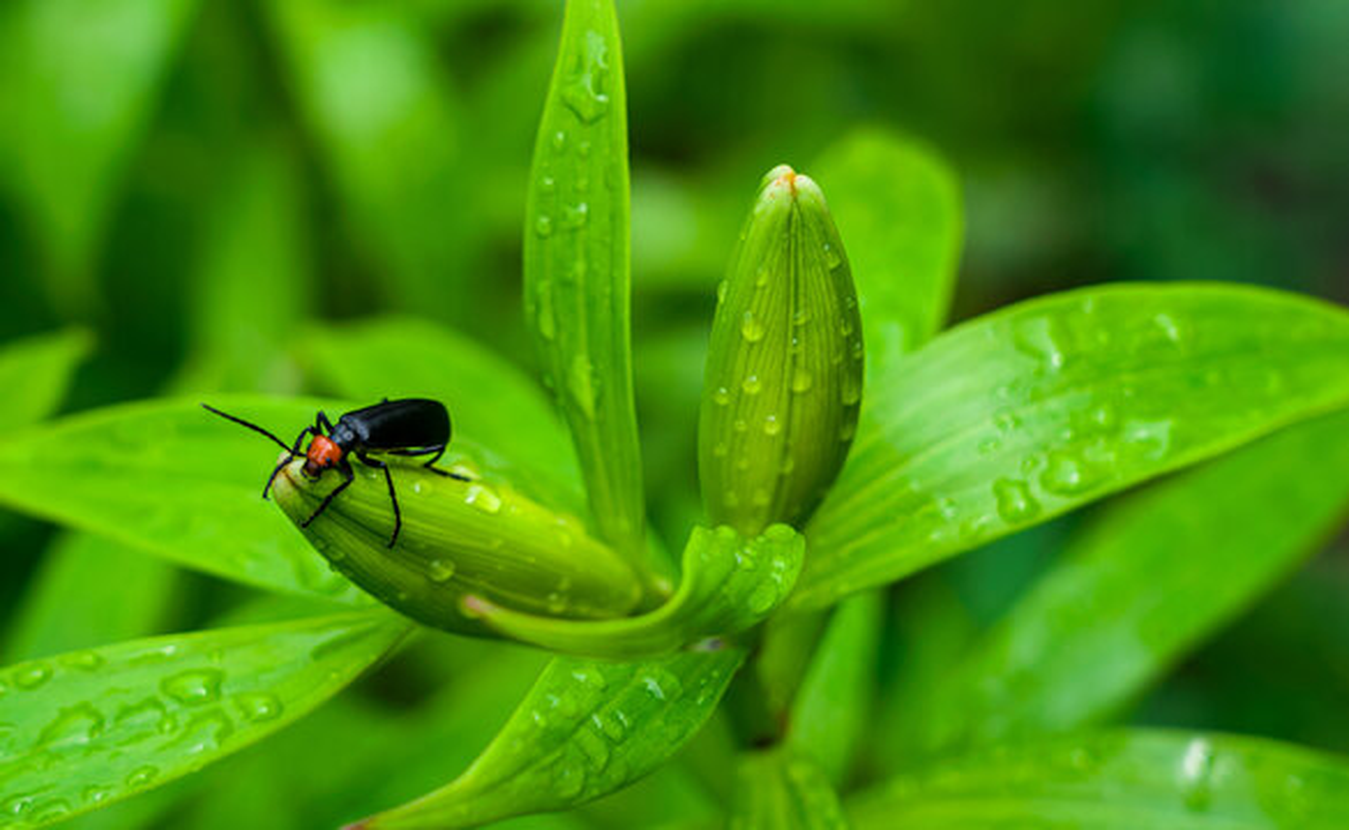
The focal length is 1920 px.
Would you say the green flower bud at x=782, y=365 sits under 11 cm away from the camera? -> No
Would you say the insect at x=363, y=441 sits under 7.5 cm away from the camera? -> No
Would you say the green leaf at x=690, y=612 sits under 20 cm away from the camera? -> Yes
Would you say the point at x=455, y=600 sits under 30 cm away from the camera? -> Yes
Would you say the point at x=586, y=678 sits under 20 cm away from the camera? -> Yes
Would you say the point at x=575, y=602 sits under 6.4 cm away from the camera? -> No
